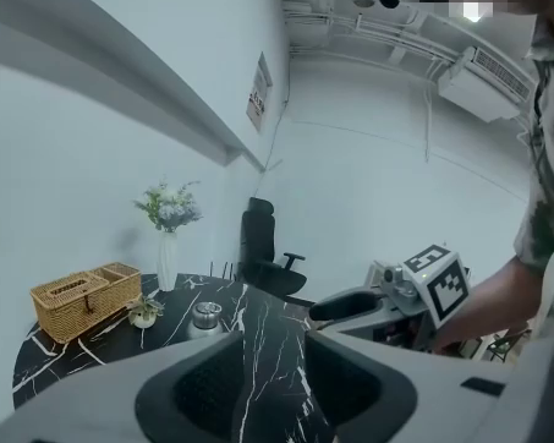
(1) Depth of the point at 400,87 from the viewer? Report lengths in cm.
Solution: about 187.7 cm
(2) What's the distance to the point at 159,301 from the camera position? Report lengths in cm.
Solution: about 50.5 cm
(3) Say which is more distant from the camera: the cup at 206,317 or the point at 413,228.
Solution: the point at 413,228
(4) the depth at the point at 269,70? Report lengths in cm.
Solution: about 144.4 cm
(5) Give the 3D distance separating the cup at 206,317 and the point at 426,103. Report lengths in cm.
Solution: about 310.9 cm
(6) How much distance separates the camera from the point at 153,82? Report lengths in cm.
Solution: about 57.2 cm
